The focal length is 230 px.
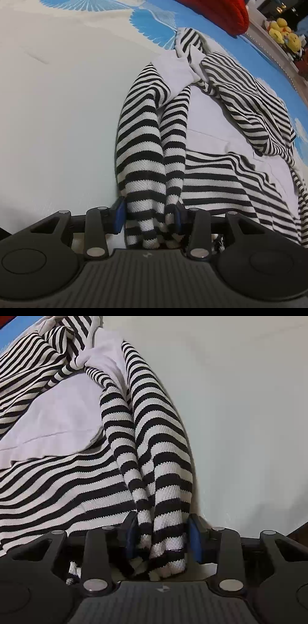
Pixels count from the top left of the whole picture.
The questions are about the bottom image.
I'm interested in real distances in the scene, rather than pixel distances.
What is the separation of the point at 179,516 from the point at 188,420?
0.112m

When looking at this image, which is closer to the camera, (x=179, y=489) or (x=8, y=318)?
(x=179, y=489)

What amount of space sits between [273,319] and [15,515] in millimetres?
422

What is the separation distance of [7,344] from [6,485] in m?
0.540

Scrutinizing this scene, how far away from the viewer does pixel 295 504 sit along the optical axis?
158mm

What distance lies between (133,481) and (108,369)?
0.161 meters

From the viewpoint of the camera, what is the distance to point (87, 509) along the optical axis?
19.6 cm

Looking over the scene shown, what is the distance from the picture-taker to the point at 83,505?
19.9 centimetres

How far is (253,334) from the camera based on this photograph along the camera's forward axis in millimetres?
242

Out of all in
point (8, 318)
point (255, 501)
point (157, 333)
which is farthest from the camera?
point (8, 318)

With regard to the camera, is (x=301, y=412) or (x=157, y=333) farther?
(x=157, y=333)

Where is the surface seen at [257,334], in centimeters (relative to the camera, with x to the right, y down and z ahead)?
(13.4, -17.8, 24.1)

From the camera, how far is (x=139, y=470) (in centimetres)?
17.3

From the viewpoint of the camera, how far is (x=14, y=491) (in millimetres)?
233

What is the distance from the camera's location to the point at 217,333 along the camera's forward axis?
0.259 m

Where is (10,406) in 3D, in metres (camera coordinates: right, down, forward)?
(-0.214, -0.092, 0.283)

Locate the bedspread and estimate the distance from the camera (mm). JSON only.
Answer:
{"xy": [274, 396], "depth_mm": 200}

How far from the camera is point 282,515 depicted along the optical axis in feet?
0.520
